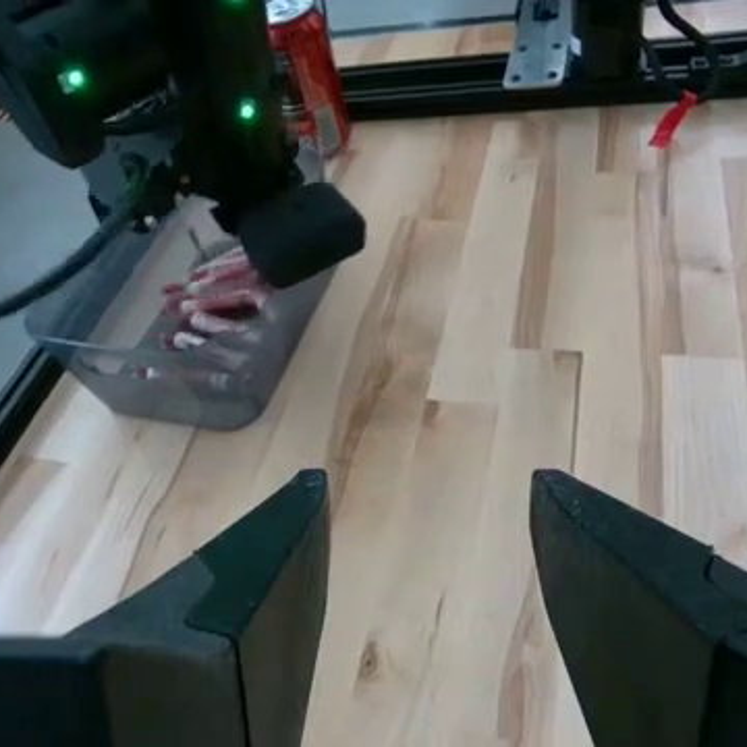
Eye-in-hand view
How far am I from the bin at (189, 353), measured at the fingertips?

27.8 centimetres.

